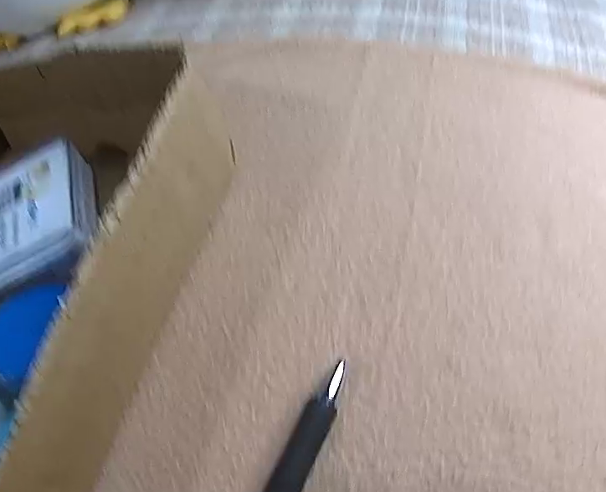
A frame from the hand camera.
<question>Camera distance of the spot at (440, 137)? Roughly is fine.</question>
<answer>Depth: 9 in.</answer>
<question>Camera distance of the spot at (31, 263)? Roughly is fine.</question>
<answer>Depth: 7 in.</answer>
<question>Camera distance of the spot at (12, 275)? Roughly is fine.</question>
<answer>Depth: 7 in.</answer>
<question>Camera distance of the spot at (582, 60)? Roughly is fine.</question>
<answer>Depth: 10 in.</answer>
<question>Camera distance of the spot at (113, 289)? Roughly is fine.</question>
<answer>Depth: 6 in.</answer>
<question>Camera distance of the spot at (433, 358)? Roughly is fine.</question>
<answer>Depth: 7 in.</answer>
